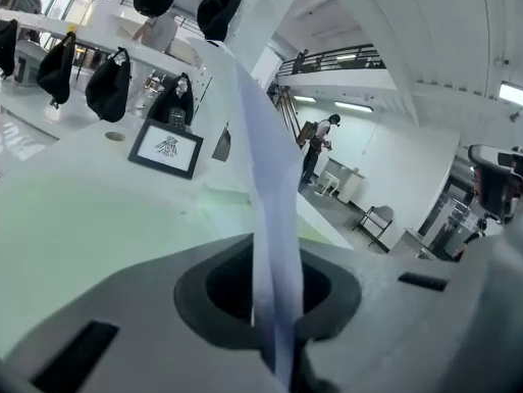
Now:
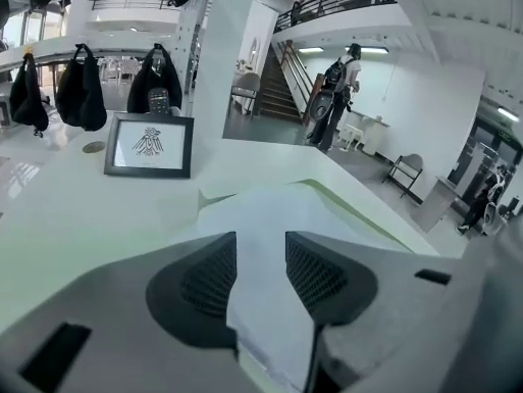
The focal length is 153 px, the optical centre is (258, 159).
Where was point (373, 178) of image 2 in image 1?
[345, 224]
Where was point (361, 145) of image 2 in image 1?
[336, 192]
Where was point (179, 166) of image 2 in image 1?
[186, 169]
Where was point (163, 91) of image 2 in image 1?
[182, 111]
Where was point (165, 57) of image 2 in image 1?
[188, 85]
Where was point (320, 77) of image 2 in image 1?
[308, 124]
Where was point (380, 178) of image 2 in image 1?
[351, 225]
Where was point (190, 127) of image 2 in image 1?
[199, 144]
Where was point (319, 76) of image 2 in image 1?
[307, 123]
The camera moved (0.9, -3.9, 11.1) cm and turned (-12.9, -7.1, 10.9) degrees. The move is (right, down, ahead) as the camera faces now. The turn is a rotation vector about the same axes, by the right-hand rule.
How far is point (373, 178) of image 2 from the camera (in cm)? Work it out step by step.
Same point in image 1: (345, 224)
Lens distortion: too large to triangulate
Depth ≈ 252.1 cm
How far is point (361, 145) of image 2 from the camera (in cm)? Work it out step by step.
Same point in image 1: (336, 192)
Lens distortion: too large to triangulate
Depth ≈ 310.8 cm
